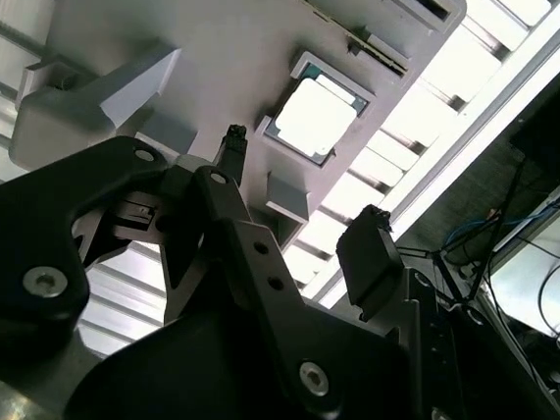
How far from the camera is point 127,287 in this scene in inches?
14.34

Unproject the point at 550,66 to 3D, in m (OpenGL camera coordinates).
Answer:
(0.181, 0.096, -0.262)

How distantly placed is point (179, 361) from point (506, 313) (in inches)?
62.64

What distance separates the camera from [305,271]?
35.5 centimetres

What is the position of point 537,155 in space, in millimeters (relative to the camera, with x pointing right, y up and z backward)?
(708, 149, -1074)

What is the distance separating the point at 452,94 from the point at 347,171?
3.52 inches

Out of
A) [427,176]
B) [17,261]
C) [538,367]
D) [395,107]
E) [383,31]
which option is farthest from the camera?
[538,367]

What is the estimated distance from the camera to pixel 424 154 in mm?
295

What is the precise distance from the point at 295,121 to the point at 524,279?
1.330 meters

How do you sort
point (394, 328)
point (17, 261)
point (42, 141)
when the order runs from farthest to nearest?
point (42, 141), point (394, 328), point (17, 261)

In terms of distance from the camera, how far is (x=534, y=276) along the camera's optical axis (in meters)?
1.280

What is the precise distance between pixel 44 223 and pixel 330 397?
5.9 cm

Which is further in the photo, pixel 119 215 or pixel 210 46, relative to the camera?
pixel 210 46

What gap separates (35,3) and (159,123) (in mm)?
103

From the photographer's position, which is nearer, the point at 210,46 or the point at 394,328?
the point at 394,328

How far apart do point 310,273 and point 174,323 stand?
0.291 metres

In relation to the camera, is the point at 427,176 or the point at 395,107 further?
the point at 427,176

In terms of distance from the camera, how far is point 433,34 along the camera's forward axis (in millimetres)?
243

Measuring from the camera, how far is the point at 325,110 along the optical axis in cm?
25.4

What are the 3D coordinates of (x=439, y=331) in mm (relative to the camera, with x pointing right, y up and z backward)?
(38, -29, -93)

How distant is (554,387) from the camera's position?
66.14 inches

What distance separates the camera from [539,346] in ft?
5.180

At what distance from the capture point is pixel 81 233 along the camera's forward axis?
0.084 meters
